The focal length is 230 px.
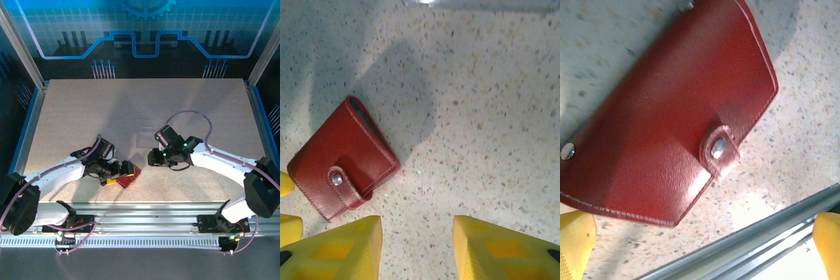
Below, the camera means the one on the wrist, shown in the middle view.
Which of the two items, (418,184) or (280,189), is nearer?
(418,184)

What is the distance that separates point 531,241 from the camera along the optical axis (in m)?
0.07

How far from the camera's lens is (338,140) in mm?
191

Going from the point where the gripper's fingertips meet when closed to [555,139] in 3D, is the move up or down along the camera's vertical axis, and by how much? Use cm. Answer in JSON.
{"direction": "up", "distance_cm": 3.6}

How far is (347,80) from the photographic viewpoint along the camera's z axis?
20.4 centimetres

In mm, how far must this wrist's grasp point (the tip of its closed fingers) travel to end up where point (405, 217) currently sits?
111

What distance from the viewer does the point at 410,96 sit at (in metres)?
0.18

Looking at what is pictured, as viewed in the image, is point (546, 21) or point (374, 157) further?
point (374, 157)

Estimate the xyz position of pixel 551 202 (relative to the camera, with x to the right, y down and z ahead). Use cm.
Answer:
(8.6, 4.1, 15.1)

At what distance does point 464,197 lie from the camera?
0.17m

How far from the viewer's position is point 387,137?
7.68 inches

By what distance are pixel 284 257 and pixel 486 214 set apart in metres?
0.14

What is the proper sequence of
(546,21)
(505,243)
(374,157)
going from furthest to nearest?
1. (374,157)
2. (546,21)
3. (505,243)

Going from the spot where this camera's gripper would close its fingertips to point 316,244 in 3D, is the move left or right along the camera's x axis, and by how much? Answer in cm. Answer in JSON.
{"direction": "left", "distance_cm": 3.0}

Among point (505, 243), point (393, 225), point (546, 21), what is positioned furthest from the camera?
point (393, 225)

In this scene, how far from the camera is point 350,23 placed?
195mm

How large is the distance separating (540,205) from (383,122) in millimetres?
133

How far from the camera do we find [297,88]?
0.23 metres

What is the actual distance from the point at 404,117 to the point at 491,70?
74 mm

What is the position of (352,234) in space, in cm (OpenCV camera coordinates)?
(-2.2, 3.1, 7.3)

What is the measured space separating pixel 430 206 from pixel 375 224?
113mm

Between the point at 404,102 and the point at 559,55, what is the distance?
4.28 inches

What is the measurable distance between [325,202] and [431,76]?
0.15 m

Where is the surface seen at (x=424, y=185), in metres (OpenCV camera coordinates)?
(0.003, 0.037, 0.187)

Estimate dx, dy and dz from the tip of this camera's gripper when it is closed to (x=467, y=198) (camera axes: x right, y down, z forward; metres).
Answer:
(0.037, 0.009, 0.081)

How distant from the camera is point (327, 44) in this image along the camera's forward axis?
0.21 metres
